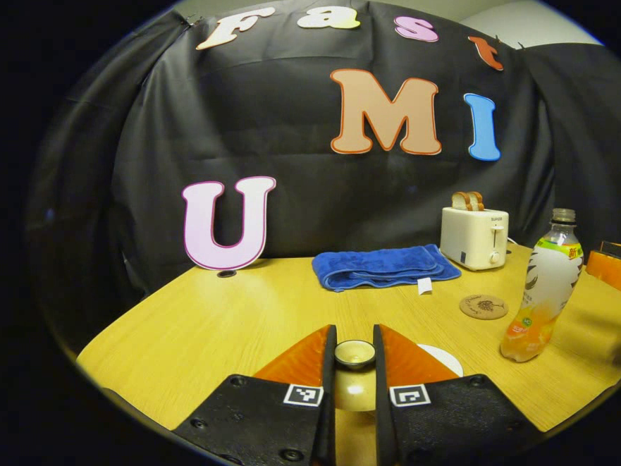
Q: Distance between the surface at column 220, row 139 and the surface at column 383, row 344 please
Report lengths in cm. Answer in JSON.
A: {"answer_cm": 75.1}
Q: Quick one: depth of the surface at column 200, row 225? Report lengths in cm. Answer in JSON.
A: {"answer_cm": 66.5}
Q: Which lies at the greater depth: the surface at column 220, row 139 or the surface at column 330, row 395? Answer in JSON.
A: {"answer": "surface at column 220, row 139"}
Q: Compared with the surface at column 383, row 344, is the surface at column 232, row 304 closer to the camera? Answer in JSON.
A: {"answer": false}
